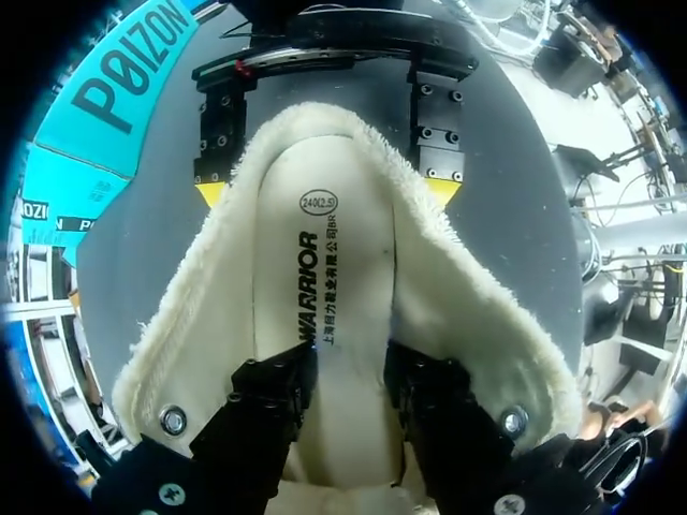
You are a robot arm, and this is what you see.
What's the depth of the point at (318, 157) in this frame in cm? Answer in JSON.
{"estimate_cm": 9.8}
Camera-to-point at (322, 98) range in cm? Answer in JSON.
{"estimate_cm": 12.4}
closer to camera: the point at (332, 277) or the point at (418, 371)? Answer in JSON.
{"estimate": "point at (418, 371)"}
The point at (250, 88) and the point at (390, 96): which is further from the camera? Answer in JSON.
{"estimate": "point at (390, 96)"}
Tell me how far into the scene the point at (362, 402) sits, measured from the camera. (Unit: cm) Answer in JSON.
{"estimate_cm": 9.8}
